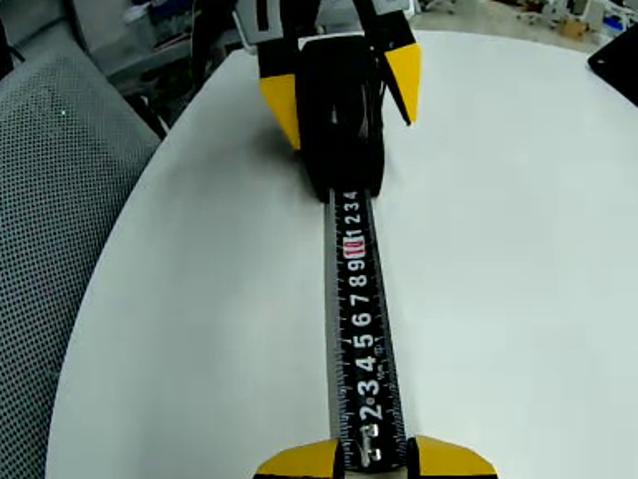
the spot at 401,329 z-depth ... 15 centimeters
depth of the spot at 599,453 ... 9 centimeters
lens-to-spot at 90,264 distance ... 24 centimeters
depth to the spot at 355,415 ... 12 centimeters
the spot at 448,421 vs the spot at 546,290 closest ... The spot at 448,421
